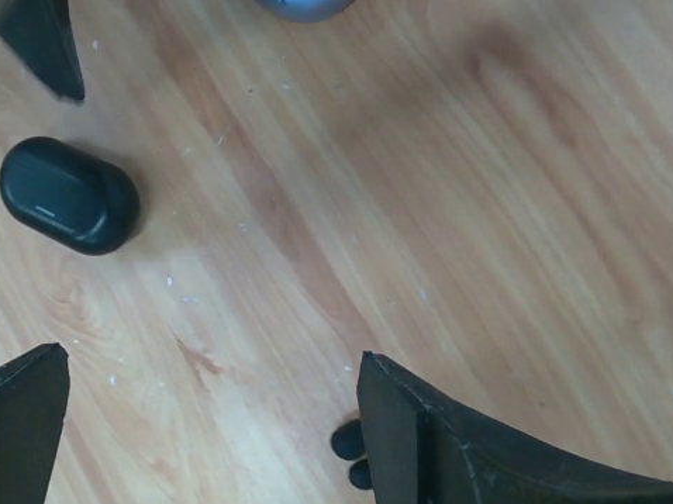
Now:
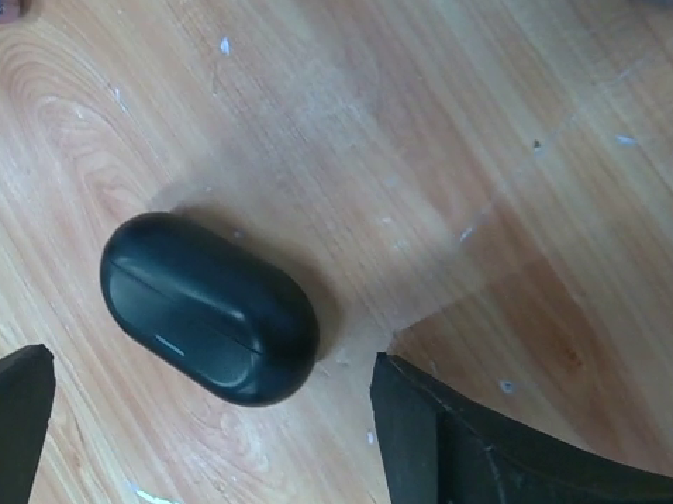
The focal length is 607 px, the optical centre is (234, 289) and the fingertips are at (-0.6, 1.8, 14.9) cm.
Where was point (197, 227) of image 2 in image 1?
[68, 145]
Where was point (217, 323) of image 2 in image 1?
[78, 190]
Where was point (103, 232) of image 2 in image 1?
out of view
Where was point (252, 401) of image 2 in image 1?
[95, 249]
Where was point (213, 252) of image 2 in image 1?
[78, 153]
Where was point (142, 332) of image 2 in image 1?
[23, 210]
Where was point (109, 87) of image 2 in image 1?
[16, 69]
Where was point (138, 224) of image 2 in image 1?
[27, 143]
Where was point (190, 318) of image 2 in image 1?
[62, 188]
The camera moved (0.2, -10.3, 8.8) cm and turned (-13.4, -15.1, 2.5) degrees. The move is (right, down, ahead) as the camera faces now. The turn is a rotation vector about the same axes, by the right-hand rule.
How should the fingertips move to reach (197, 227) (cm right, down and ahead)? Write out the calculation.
Same point in image 1: (68, 145)
Lens distortion: small
With the camera's turn undone = (68, 145) rotated by (13.4, 15.1, -2.5) degrees = (216, -4)
Shift in y = -4 − 227 = -231 px
Pixels from centre = -4 − 289 = -293 px
Depth = (focal length × move down − pixels from centre × move ahead) ÷ shift = (607 × (-10.3) − (-293) × 8.8) ÷ (-231) = (-6252.1 − (-2578.4)) ÷ (-231) = -3673.7 ÷ (-231) = 15.9 cm
Right of the camera = (x − centre x) × depth ÷ focal length = (197 − 234) × 15.9 ÷ 607 = -1.0 cm
Down from the camera = (y − centre y) × depth ÷ focal length = (227 − 289) × 15.9 ÷ 607 = -1.6 cm
From the fingertips = (right, down, depth) − fingertips = (-1.0, -1.6, 15.9) − (-0.6, 1.8, 14.9) = (-0.4, -3.4, 1.0) cm
If I closed now, would that point be between the fingertips? no
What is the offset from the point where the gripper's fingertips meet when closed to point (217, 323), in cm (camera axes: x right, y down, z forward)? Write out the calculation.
Same point in image 1: (78, 190)
Lens distortion: small
With the camera's turn undone = (78, 190) rotated by (13.4, 15.1, -2.5) degrees = (230, 45)
Shift in y = 45 − 323 = -278 px
Pixels from centre = 45 − 289 = -244 px
Depth = (focal length × move down − pixels from centre × move ahead) ÷ shift = (607 × (-10.3) − (-244) × 8.8) ÷ (-278) = (-6252.1 − (-2147.2)) ÷ (-278) = -4104.9 ÷ (-278) = 14.8 cm
Right of the camera = (x − centre x) × depth ÷ focal length = (217 − 234) × 14.8 ÷ 607 = -0.4 cm
Down from the camera = (y − centre y) × depth ÷ focal length = (323 − 289) × 14.8 ÷ 607 = 0.8 cm
From the fingertips = (right, down, depth) − fingertips = (-0.4, 0.8, 14.8) − (-0.6, 1.8, 14.9) = (0.2, -1.0, -0.1) cm
If I closed now, would that point be between the fingertips? maybe
